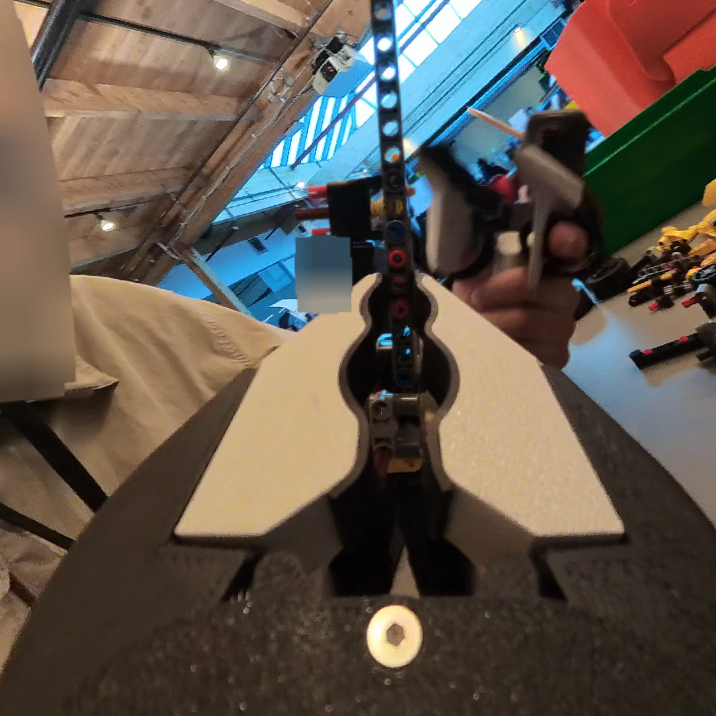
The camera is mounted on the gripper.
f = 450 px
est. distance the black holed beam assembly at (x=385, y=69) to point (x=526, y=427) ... 0.103 m
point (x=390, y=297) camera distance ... 0.130 m
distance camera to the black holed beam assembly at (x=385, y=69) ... 0.119 m
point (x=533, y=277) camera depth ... 0.225 m
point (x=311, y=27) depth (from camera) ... 4.398 m
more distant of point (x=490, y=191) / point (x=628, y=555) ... point (x=490, y=191)
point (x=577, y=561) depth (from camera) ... 0.060 m
